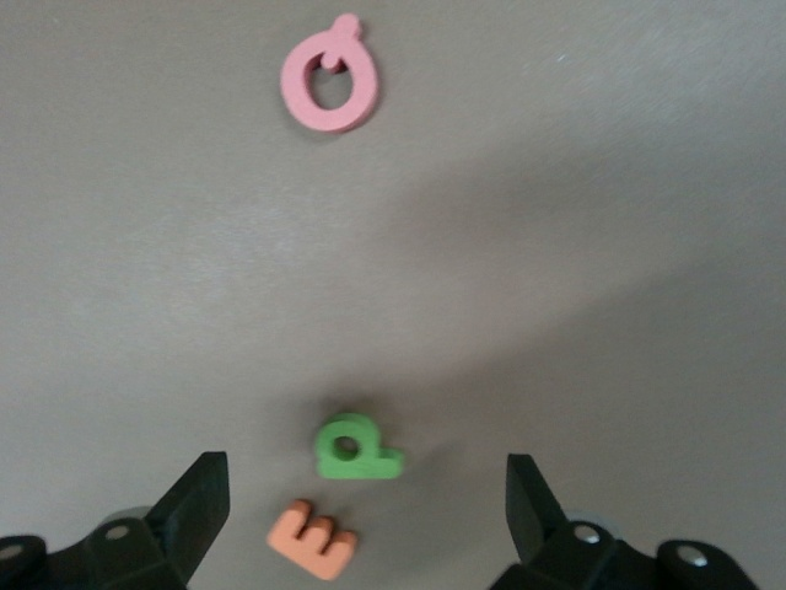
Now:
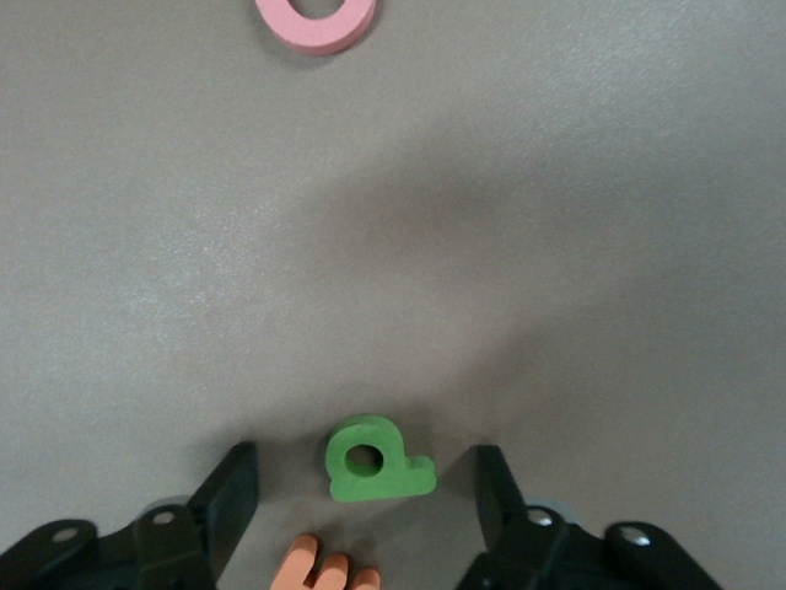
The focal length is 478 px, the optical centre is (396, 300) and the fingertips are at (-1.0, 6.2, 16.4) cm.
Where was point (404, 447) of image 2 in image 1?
[379, 441]
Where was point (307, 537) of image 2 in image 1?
[299, 502]
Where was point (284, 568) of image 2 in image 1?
[280, 523]
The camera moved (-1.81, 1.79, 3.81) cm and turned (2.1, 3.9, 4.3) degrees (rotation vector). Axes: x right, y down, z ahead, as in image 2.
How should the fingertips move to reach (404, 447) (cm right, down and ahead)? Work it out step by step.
In image 1: (379, 441)
Lens distortion: small
Without the rotation = (379, 441) rotated by (-2.1, -3.9, -4.3) degrees = (357, 463)
Parallax in x = 357 - 404 = -47 px
Pixels from centre = 357 - 396 = -39 px
Depth = (focal length * move right - pixels from centre * move ahead) / parallax = (478 * (-1.81) - (-39) * 3.81) / (-47) = (-865.18 - (-148.59)) / (-47) = -716.59 / (-47) = 15.2 cm
Right of the camera = (x - centre x) * depth / focal length = (404 - 396) * 15.2 / 478 = 0.3 cm
Down from the camera = (y - centre y) * depth / focal length = (447 - 300) * 15.2 / 478 = 4.7 cm
Offset = (right, down, depth) - fingertips = (0.3, 4.7, 15.2) - (-1.0, 6.2, 16.4) = (1.3, -1.5, -1.2) cm
Between the fingers? maybe
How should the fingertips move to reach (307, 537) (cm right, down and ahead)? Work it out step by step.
In image 1: (299, 502)
Lens distortion: small
Without the rotation = (299, 502) rotated by (-2.1, -3.9, -4.3) degrees = (279, 535)
Parallax in x = 279 - 307 = -28 px
Pixels from centre = 279 - 396 = -117 px
Depth = (focal length * move right - pixels from centre * move ahead) / parallax = (478 * (-1.81) - (-117) * 3.81) / (-28) = (-865.18 - (-445.77)) / (-28) = -419.41 / (-28) = 15.0 cm
Right of the camera = (x - centre x) * depth / focal length = (307 - 396) * 15.0 / 478 = -2.8 cm
Down from the camera = (y - centre y) * depth / focal length = (537 - 300) * 15.0 / 478 = 7.4 cm
Offset = (right, down, depth) - fingertips = (-2.8, 7.4, 15.0) - (-1.0, 6.2, 16.4) = (-1.8, 1.2, -1.4) cm
Between the fingers? maybe
